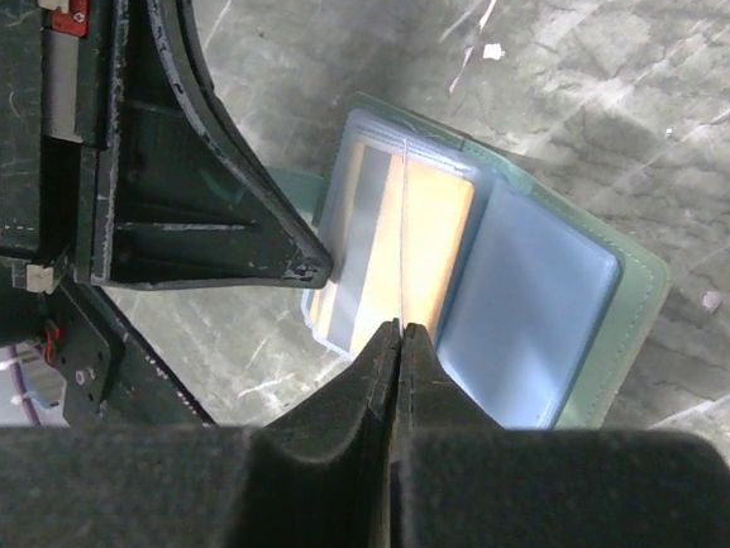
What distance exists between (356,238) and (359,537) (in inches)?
6.43

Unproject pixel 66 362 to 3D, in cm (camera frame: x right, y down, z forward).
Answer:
(-21.7, 6.5, 42.7)

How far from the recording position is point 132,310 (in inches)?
14.86

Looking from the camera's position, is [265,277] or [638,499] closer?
[638,499]

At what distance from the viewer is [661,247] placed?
0.167 m

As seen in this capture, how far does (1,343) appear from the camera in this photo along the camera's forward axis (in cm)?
40.9

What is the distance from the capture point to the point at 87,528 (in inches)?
1.24

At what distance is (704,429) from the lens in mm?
167

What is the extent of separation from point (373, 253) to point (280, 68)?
4.16 inches

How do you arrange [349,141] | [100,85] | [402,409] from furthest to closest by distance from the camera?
[349,141] → [100,85] → [402,409]

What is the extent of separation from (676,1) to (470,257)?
3.99 inches

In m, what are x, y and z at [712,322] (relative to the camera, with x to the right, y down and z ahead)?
(0.109, 0.015, 0.161)

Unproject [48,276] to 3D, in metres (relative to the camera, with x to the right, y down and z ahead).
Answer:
(-0.093, 0.001, 0.172)

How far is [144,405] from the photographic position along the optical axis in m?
0.386

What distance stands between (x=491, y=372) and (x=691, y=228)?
79 millimetres

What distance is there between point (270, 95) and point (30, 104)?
126 mm

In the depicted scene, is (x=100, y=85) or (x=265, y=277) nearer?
(x=100, y=85)

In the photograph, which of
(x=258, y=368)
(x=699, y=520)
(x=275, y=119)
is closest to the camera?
(x=699, y=520)

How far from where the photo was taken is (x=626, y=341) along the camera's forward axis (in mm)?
159

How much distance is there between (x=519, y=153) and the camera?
19.1cm

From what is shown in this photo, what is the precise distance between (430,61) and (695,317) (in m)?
0.131

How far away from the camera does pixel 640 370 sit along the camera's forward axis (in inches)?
6.97

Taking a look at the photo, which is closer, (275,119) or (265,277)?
(265,277)
